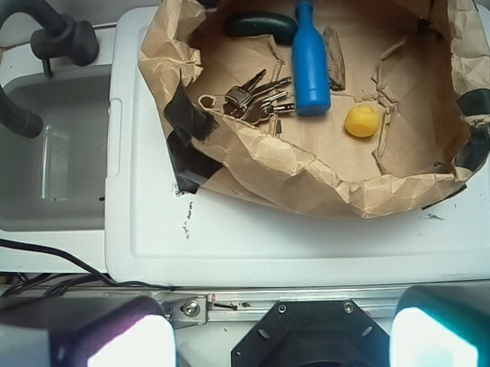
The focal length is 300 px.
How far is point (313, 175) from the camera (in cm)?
18.0
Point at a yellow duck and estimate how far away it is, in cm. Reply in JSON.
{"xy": [361, 119], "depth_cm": 27.7}
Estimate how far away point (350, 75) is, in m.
0.298
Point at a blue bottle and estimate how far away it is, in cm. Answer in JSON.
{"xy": [311, 58], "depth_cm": 27.2}
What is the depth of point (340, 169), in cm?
28.9
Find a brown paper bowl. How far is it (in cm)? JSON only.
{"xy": [271, 164], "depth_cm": 18.2}
